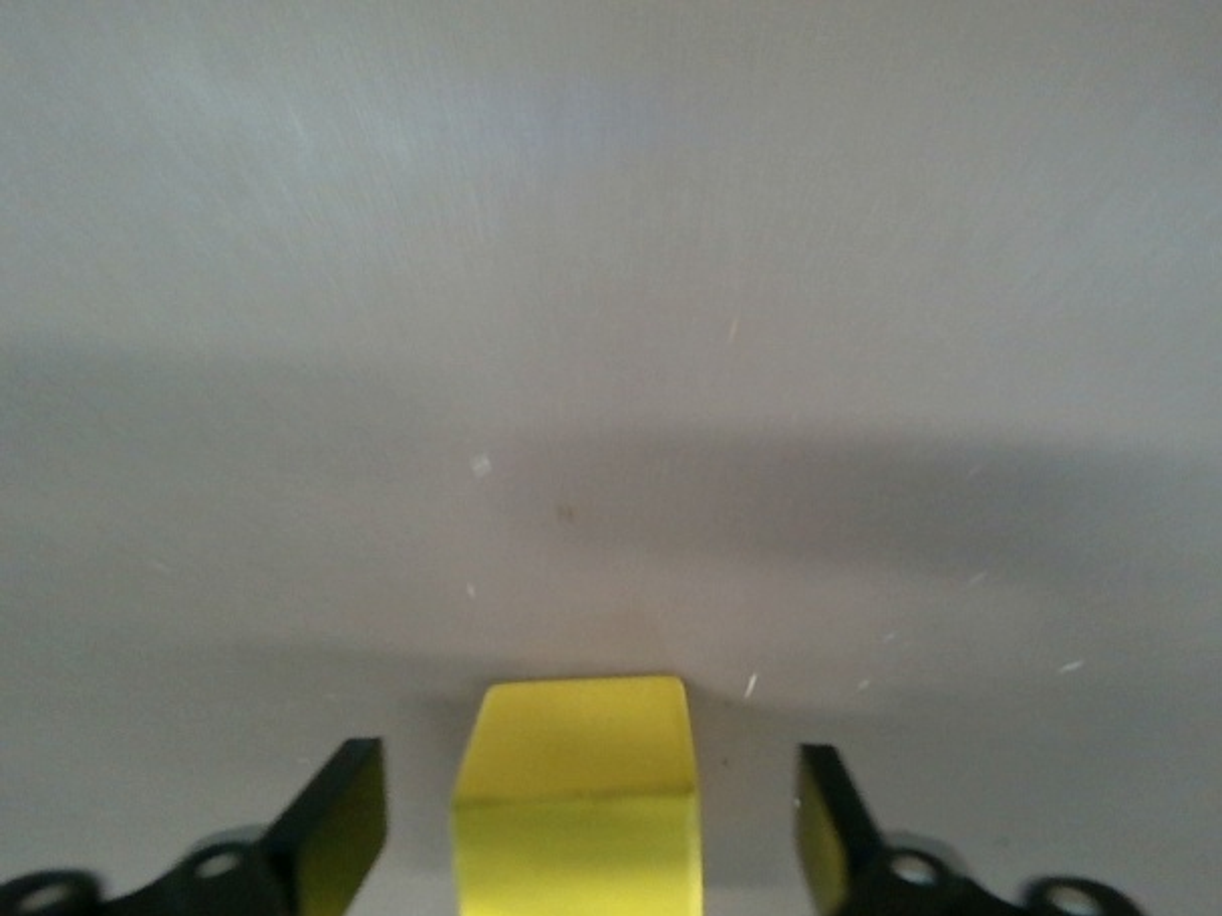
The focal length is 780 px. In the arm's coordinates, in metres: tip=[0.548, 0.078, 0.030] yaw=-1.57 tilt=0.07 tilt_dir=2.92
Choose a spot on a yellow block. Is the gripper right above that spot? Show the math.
Yellow block: at (580, 816)
Going straight down, the gripper lands at: (598, 769)
Offset right in the image ≈ -0.002 m
Offset up in the image ≈ 0.003 m
Image right, in the arm's axes = (cos(yaw), sin(yaw)) = (cos(-1.57), sin(-1.57)) = (0.001, -1.000)
Image up, in the arm's axes = (-sin(yaw), cos(yaw)) = (1.000, 0.001)
Move = offset right * image right + offset up * image up = -0.002 * (0.001, -1.000) + 0.003 * (1.000, 0.001) = (0.003, 0.002) m
Goal = tip + move = (0.548, 0.078) + (0.003, 0.002) = (0.551, 0.080) m
Distance to move = sqrt(0.003^2 + 0.002^2) = 0.004 m
Lined up (within 0.02 m)? 0.004 < 0.02, so yes
